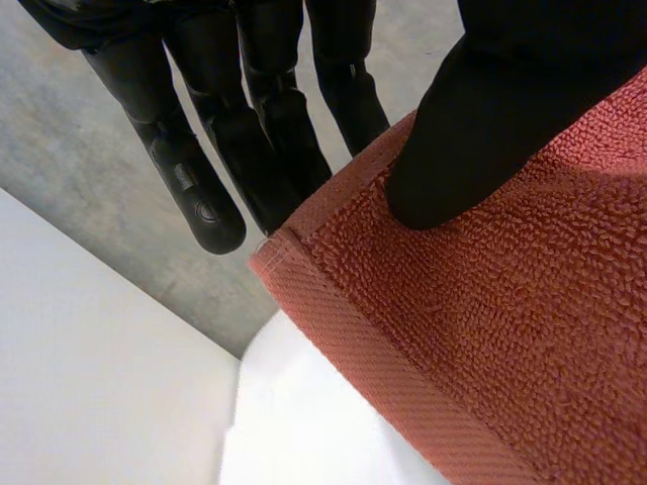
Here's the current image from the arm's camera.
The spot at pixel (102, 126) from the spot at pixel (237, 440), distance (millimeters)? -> 397 mm
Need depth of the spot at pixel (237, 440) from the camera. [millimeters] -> 384 mm
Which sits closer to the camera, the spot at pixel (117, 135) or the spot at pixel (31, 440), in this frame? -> the spot at pixel (31, 440)
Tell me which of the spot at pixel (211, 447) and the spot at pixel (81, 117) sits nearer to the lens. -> the spot at pixel (211, 447)
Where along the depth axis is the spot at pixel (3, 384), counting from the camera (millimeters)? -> 299 mm
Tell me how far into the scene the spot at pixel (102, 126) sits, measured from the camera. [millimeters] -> 483 mm
